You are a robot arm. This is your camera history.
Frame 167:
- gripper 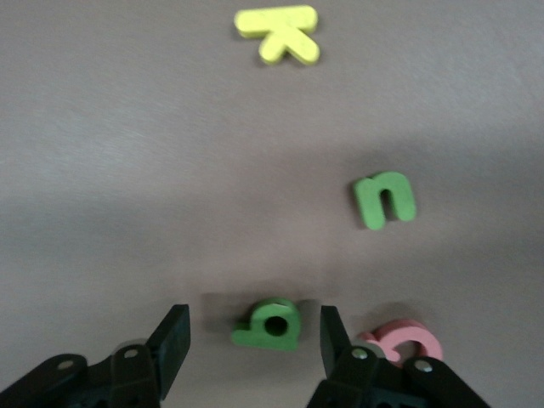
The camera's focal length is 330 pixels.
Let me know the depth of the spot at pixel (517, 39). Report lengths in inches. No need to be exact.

Close to 6 inches.

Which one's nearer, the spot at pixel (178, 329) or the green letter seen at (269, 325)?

The spot at pixel (178, 329) is closest.

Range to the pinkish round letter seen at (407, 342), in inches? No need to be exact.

Somewhere near 6 inches.

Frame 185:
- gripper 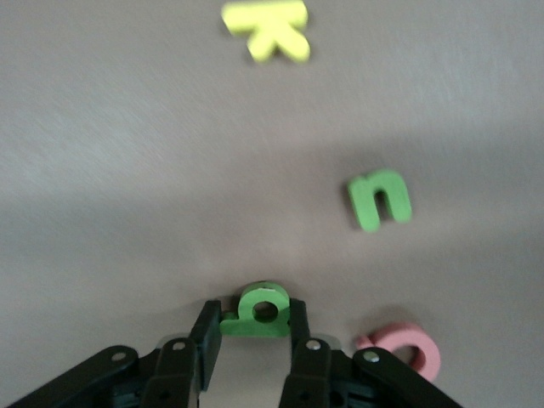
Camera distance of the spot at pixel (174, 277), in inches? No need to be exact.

It's 6 inches away.

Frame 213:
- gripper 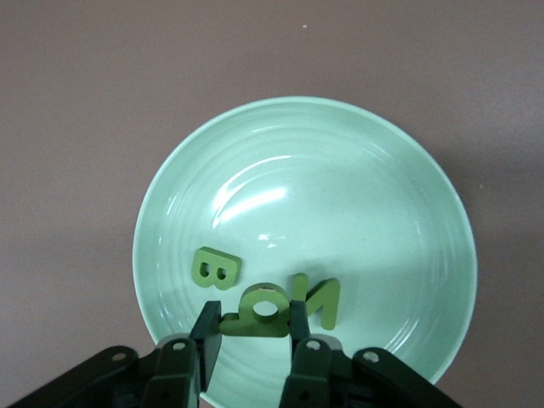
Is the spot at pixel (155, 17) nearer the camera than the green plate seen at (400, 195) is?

no

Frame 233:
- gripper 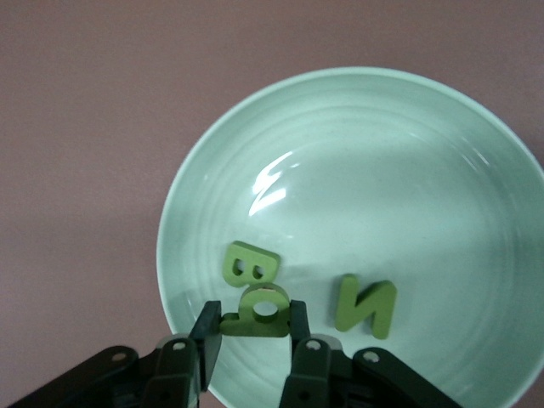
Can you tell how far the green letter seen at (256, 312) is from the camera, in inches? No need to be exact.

I'd say 6 inches.

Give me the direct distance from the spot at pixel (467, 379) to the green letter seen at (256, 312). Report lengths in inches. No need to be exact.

5 inches

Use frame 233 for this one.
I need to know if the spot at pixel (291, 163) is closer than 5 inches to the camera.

no

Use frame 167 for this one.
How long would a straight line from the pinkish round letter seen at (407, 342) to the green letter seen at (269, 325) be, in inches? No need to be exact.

About 3 inches apart.

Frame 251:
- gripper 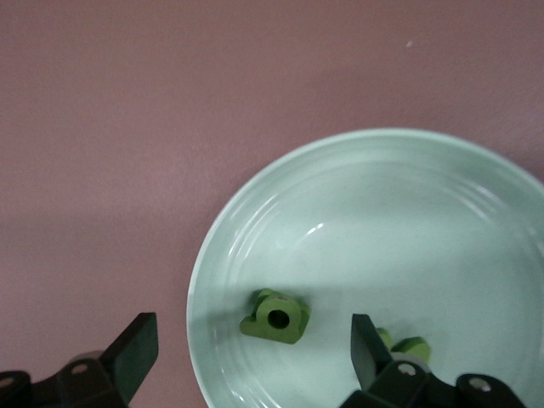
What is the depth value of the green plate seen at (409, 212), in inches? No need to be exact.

7 inches.

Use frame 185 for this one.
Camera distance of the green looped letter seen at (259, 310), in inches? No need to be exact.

Maybe 6 inches.

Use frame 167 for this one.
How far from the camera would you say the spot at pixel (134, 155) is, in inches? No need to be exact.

I'd say 6 inches.

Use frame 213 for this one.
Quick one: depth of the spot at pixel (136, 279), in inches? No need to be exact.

Maybe 8 inches.

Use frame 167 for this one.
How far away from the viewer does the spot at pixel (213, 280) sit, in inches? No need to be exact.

About 6 inches.

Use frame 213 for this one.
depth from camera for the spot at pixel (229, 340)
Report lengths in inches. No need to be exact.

Its depth is about 9 inches.

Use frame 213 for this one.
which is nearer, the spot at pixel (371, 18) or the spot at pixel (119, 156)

That would be the spot at pixel (371, 18).

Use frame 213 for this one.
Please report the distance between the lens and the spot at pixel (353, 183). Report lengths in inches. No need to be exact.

Depth: 8 inches.

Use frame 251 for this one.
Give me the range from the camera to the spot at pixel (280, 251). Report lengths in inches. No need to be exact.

Around 7 inches.

